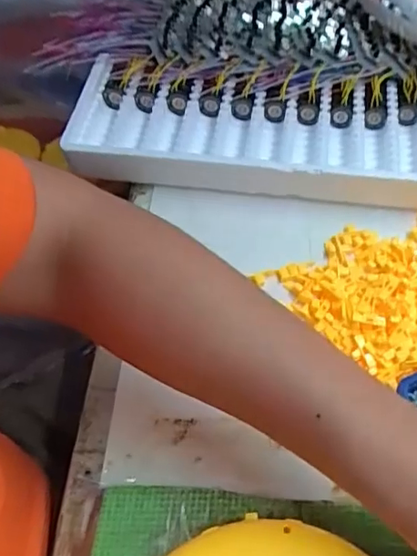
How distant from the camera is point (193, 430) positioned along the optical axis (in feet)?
1.279

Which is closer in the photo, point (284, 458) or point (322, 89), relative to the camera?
point (284, 458)

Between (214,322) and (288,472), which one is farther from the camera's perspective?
(288,472)

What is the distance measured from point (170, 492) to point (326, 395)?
0.146 meters

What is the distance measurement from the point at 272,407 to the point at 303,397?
0.019 meters

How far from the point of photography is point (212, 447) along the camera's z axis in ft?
1.262

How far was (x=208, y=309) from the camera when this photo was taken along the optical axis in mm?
290

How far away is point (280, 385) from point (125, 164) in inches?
11.78

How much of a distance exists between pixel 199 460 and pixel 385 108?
1.216ft

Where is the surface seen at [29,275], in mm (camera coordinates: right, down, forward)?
(-99, -1, 308)

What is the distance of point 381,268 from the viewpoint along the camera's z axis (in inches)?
17.35

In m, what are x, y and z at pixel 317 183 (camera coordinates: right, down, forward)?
(0.097, -0.084, 0.474)

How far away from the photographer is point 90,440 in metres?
0.392

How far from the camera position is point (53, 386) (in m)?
0.514

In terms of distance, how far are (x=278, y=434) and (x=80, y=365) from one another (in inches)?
11.09

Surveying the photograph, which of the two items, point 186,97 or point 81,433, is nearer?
point 81,433

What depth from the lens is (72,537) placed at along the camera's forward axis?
36.0 cm

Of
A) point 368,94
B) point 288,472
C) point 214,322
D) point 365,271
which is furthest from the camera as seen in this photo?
point 368,94

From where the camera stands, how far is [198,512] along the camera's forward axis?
0.349 m

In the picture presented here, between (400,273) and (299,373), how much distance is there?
0.668 feet

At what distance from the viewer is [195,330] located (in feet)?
0.936

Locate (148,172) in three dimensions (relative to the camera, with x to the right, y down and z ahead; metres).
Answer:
(-0.054, -0.097, 0.502)

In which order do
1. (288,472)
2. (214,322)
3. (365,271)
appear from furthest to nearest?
1. (365,271)
2. (288,472)
3. (214,322)
